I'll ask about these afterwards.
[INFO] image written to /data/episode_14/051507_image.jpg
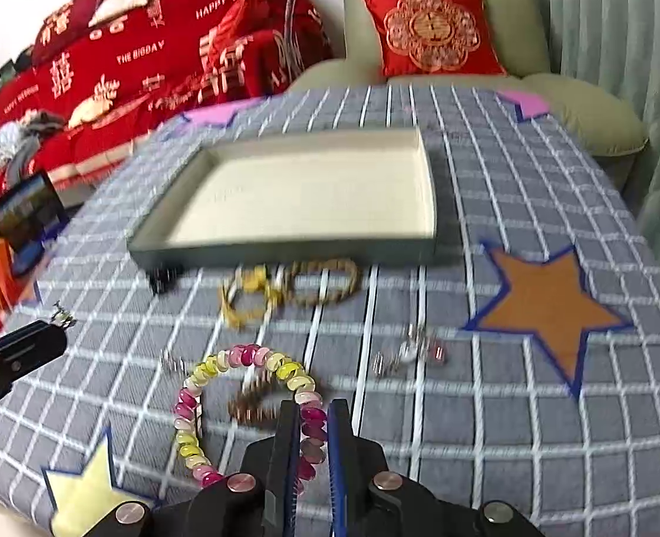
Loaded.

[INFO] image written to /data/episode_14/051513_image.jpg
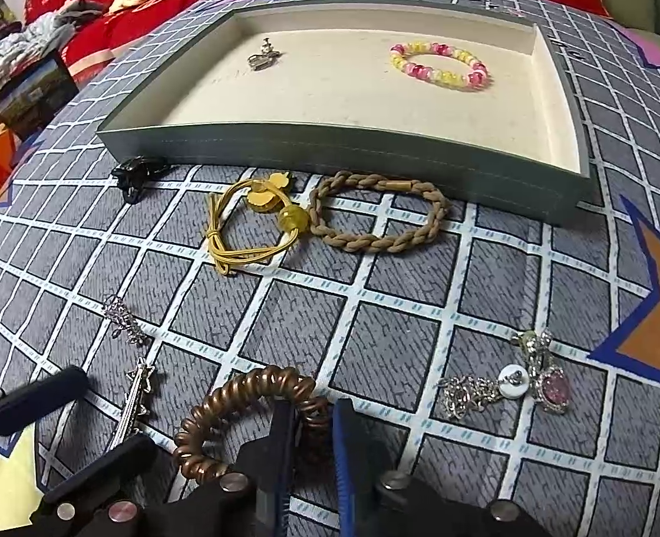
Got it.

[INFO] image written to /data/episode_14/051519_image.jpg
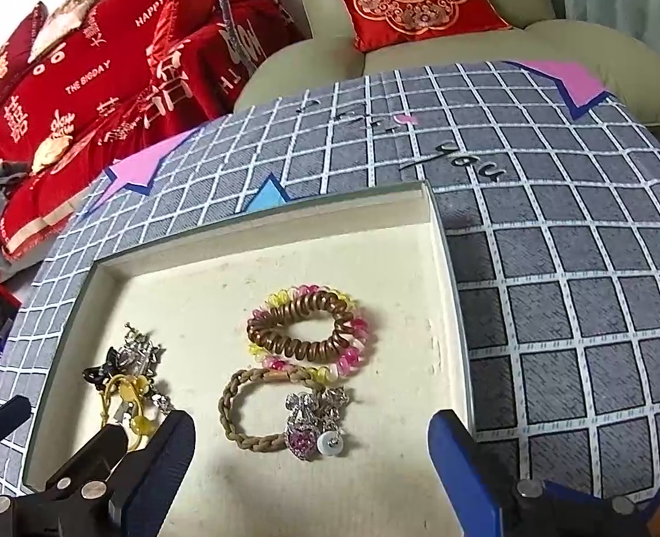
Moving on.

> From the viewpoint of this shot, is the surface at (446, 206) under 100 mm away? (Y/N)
N
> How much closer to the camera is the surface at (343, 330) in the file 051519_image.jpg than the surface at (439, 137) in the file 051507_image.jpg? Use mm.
270 mm
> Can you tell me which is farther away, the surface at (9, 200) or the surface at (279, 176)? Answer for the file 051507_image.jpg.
the surface at (9, 200)
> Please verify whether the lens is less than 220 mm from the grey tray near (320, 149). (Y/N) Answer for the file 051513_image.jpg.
Y
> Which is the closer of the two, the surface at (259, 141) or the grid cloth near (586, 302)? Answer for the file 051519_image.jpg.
the grid cloth near (586, 302)
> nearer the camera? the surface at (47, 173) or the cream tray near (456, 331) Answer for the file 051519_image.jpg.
the cream tray near (456, 331)
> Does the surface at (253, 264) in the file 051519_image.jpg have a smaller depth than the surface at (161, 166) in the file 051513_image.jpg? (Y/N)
N
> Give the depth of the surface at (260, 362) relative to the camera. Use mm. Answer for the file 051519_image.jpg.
about 199 mm
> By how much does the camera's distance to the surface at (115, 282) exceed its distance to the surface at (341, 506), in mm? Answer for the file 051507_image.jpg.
about 280 mm
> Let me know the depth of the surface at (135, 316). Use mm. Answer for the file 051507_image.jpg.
about 303 mm
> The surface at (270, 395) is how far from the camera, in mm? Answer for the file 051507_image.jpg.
about 230 mm
